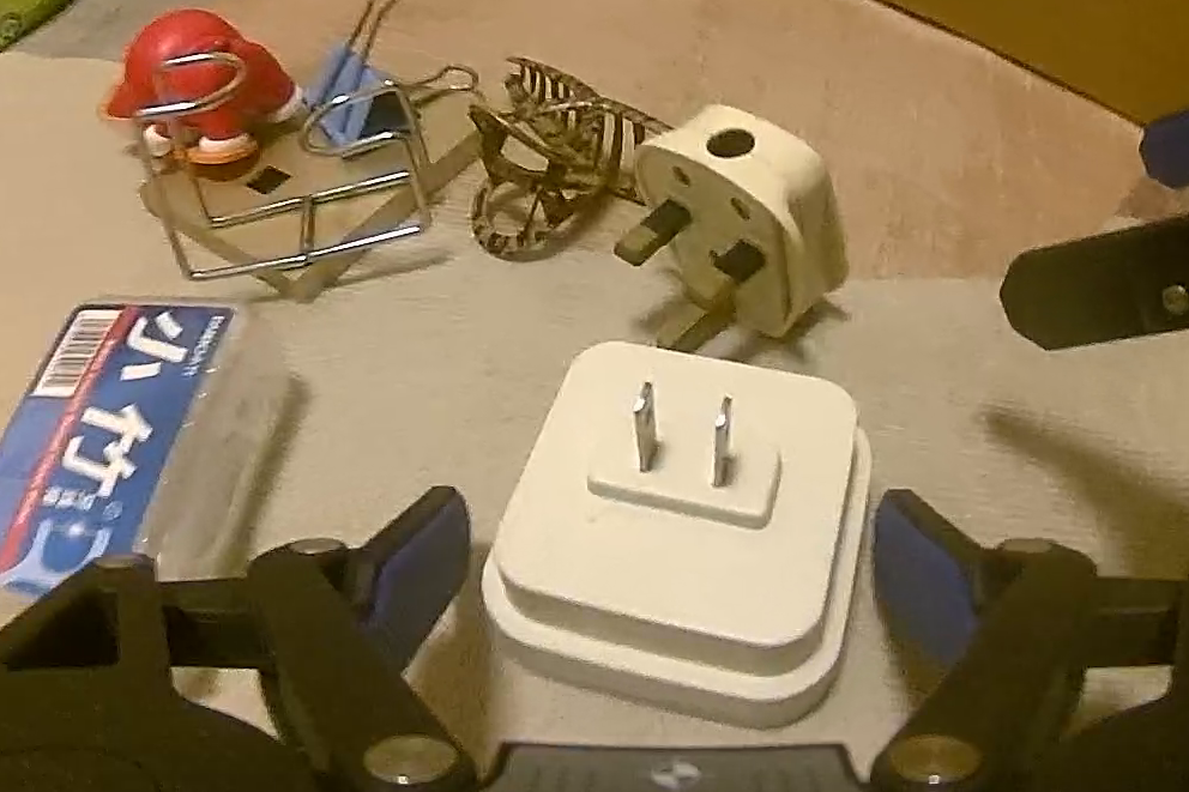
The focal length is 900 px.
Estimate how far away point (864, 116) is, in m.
0.274
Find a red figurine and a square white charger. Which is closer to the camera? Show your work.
Red figurine: at (267, 97), depth: about 25.0 cm
Square white charger: at (661, 584), depth: about 13.4 cm
Depths: 13.4 < 25.0
Closer to the camera: square white charger
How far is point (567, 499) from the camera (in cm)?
14.5
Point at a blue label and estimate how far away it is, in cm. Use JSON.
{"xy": [68, 487], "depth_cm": 14.0}
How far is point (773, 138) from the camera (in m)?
0.182
